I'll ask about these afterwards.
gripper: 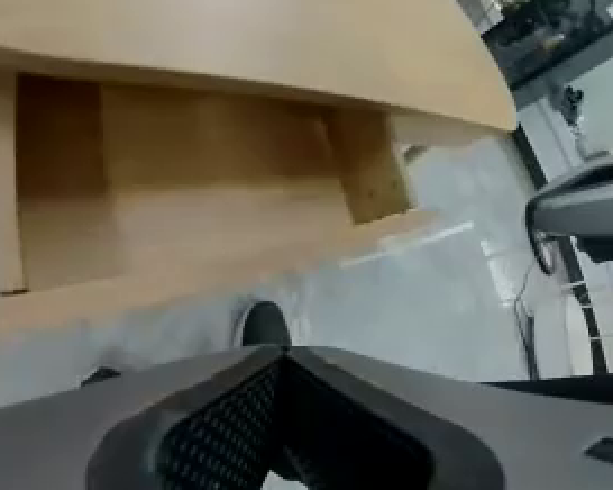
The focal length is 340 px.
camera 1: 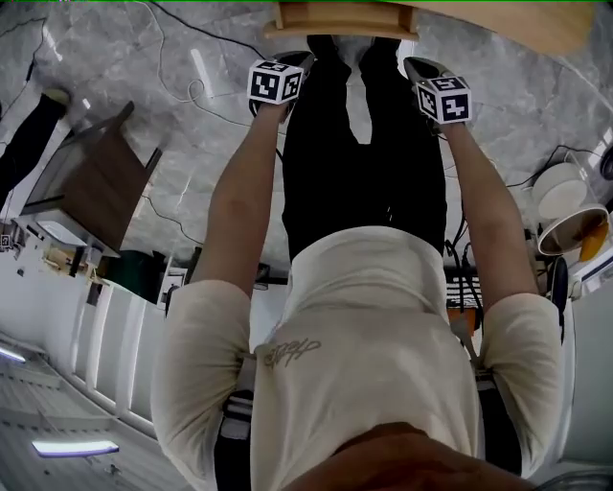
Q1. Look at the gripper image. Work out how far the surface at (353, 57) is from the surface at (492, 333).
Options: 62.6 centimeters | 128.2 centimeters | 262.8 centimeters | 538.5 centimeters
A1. 128.2 centimeters

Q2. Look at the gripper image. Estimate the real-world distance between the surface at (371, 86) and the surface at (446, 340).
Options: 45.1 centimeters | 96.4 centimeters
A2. 96.4 centimeters

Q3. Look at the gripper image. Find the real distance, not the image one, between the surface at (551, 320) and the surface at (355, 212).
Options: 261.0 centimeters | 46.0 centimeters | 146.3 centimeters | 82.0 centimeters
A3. 146.3 centimeters

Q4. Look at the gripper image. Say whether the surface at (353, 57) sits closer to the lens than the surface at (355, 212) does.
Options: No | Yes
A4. Yes

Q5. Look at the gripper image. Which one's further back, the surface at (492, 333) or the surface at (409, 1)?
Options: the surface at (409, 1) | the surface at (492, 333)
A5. the surface at (492, 333)

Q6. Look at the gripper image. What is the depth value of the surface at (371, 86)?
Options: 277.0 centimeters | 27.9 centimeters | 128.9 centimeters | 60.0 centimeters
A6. 27.9 centimeters

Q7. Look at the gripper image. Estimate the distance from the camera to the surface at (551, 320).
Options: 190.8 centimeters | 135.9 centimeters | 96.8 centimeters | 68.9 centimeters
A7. 135.9 centimeters

